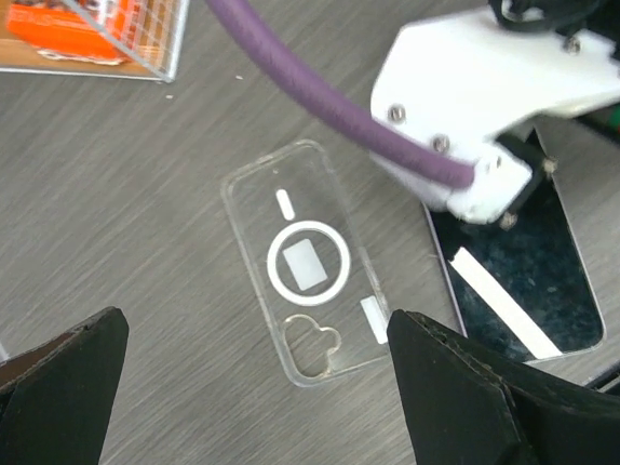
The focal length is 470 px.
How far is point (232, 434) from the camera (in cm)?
32.4
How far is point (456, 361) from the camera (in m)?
0.10
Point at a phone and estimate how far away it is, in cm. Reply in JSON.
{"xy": [524, 297], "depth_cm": 26.2}
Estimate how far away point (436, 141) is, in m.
0.14
